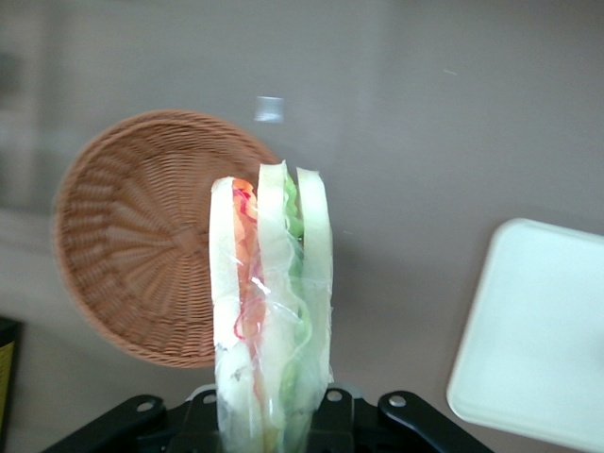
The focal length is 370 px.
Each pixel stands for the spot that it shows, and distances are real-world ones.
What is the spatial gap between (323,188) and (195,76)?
366mm

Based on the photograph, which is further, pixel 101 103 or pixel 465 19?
pixel 101 103

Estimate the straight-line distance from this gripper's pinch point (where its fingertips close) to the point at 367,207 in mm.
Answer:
313

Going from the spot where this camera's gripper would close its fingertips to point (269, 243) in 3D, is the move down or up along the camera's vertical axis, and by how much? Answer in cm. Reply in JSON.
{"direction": "up", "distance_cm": 4.9}

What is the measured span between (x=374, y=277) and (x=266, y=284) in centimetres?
36.2

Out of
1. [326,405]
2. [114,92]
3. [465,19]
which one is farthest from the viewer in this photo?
[114,92]

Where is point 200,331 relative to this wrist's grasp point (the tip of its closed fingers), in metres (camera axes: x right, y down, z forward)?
(-0.118, 0.072, 0.294)

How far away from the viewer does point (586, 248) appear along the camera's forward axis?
0.44 m

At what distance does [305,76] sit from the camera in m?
0.44

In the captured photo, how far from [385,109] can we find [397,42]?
0.08 meters

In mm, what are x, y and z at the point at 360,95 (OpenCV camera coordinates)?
(67, -162, 435)

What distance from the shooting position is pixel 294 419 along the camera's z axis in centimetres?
10.2

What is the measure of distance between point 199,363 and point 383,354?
0.758 feet

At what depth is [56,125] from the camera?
1.507ft

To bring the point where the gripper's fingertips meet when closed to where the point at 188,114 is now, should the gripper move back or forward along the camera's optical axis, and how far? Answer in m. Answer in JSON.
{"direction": "forward", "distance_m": 0.227}

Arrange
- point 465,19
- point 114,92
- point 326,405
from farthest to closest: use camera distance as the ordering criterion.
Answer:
point 114,92
point 465,19
point 326,405

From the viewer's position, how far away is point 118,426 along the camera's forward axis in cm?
9.9

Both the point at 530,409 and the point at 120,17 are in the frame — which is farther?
the point at 530,409

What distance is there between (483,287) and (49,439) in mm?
630

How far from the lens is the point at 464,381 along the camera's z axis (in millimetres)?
469

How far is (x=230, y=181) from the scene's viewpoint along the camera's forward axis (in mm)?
151

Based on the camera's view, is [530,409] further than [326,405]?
Yes

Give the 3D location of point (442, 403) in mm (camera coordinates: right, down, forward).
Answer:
(181, 226, 479)

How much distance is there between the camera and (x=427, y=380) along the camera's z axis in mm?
476

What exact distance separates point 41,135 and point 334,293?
1.390 ft

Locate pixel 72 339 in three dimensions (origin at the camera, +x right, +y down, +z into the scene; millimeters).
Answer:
(-318, 147, 497)

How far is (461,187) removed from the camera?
0.44 meters
